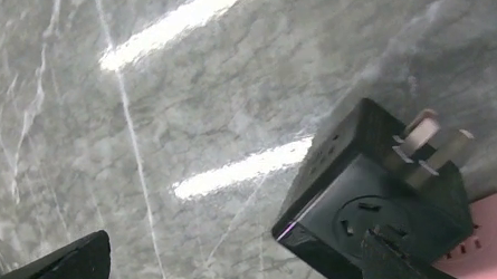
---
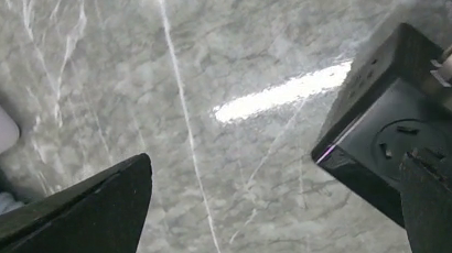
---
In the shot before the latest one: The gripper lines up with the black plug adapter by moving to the right.
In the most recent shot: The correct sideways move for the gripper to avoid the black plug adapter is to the left.
